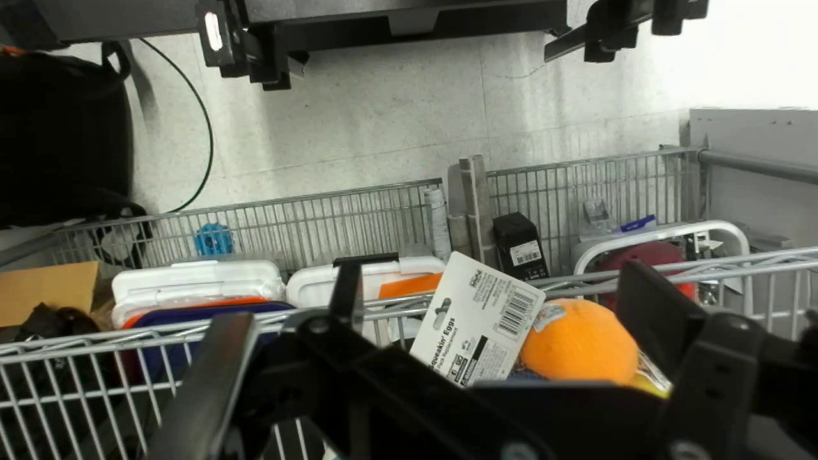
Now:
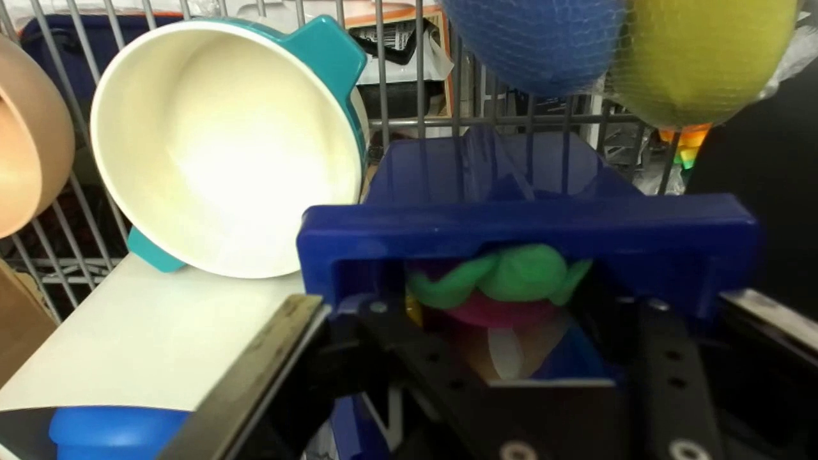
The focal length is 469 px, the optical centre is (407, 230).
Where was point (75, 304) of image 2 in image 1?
out of view
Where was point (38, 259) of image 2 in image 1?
out of view
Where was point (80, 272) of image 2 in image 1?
out of view
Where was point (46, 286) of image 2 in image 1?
out of view
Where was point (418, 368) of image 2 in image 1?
on the gripper
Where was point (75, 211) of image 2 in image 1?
out of view
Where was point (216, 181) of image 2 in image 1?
out of view
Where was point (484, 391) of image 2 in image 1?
on the gripper
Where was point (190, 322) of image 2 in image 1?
out of view
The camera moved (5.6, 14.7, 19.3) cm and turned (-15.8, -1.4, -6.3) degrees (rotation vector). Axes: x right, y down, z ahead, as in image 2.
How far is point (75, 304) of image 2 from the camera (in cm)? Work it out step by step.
Same point in image 1: out of view, so can't triangulate
Estimated depth ~ 34.4 cm
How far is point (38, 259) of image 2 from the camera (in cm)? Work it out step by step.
Same point in image 1: out of view, so can't triangulate
Estimated depth ~ 33.2 cm
